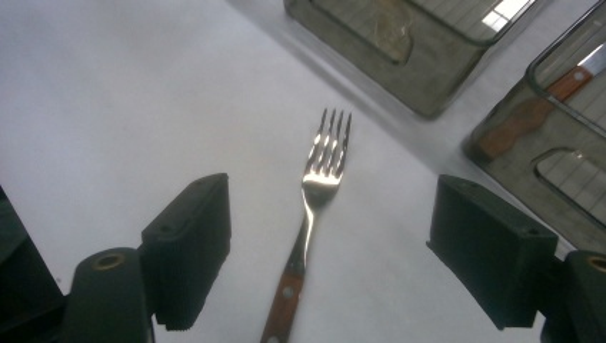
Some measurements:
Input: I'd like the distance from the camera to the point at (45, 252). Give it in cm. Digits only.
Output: 19.7
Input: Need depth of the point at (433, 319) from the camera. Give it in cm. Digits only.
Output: 17.3
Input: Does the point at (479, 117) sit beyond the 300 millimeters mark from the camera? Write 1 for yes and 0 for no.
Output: 0
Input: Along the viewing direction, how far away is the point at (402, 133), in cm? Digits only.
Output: 21.2
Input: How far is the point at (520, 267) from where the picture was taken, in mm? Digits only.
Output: 66
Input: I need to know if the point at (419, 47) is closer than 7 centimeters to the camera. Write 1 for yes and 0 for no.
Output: 0
